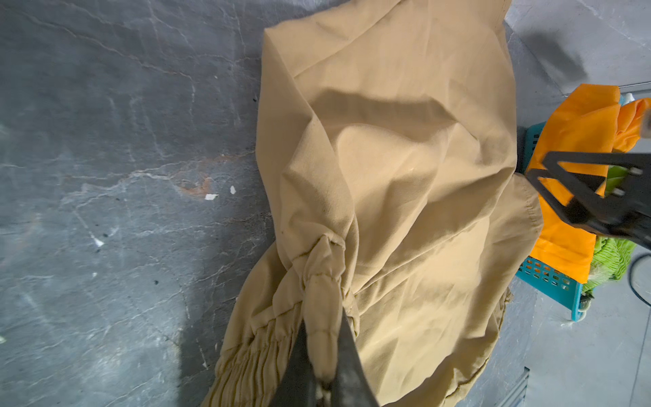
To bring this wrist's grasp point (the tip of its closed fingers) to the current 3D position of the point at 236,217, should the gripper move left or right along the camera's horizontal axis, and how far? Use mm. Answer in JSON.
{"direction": "left", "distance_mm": 61}

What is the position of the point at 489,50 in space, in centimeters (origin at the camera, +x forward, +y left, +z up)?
(30.7, -22.3, 18.2)

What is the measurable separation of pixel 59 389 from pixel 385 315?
8.72 inches

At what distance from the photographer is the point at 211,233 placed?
0.15 meters

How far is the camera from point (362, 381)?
0.202ft

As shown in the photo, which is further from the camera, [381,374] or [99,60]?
[381,374]

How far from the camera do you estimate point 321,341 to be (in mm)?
69

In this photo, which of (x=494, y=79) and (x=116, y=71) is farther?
(x=494, y=79)

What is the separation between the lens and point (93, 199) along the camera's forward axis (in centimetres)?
12.0

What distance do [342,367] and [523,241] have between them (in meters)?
0.42

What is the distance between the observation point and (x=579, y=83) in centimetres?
52.9

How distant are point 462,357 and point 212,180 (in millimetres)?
400

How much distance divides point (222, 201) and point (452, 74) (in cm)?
27.8

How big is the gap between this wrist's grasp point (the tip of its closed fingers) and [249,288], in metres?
0.08

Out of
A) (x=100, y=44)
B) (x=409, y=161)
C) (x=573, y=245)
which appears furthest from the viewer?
(x=573, y=245)

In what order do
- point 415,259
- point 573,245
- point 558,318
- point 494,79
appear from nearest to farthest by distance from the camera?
1. point 415,259
2. point 494,79
3. point 573,245
4. point 558,318

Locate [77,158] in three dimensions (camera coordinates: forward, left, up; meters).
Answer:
(0.115, 0.125, 0.017)

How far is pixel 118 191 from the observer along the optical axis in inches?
4.90

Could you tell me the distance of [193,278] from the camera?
15.0 cm

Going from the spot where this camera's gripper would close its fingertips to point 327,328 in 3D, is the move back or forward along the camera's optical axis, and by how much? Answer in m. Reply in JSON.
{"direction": "back", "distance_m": 0.023}

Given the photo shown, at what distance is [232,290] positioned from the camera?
165 mm

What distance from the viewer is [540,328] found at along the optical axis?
0.66 m

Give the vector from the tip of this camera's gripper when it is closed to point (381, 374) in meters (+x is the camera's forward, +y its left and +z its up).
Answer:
(0.139, -0.059, -0.121)

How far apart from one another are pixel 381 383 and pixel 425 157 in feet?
0.71

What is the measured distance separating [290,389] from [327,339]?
1.5cm

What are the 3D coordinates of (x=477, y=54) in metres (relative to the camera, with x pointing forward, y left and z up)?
(0.290, -0.195, 0.167)

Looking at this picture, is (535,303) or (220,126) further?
(535,303)
